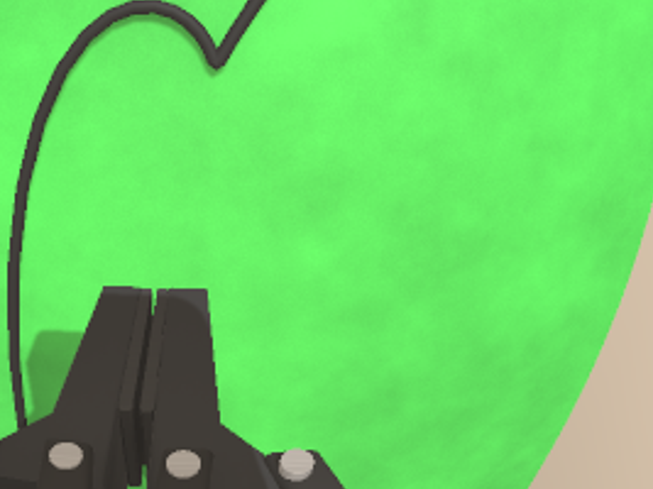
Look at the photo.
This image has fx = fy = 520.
The distance from the camera to the point at column 424, row 292 is 9 inches.
Measured from the camera, the point at column 531, row 243 is 9 inches away.
Comparing how far the point at column 275, row 272 and the point at column 619, row 238 are from the camera, the nearer is the point at column 275, row 272.
In this image, the depth of the point at column 632, row 189 is roughly 9 inches.
Along the camera's viewing axis, the point at column 304, row 446 is 10 inches out.
The 3D distance between the point at column 304, row 446 and the point at column 619, row 238 comes to 7 inches.
